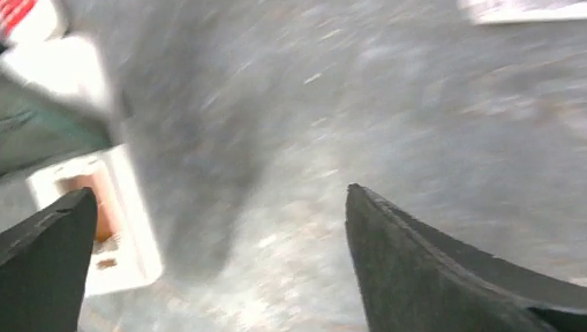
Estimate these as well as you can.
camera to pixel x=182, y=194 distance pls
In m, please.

The camera is 0.308 m from pixel x=182, y=194.

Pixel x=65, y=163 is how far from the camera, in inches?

Somewhere near 8.4 in.

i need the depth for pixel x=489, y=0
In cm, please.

The camera is 26.0 cm from pixel x=489, y=0.

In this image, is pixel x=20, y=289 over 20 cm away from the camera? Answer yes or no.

No.

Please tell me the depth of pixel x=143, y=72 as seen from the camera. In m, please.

Close to 0.330 m.

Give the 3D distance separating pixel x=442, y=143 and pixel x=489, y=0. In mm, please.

About 75 mm apart.

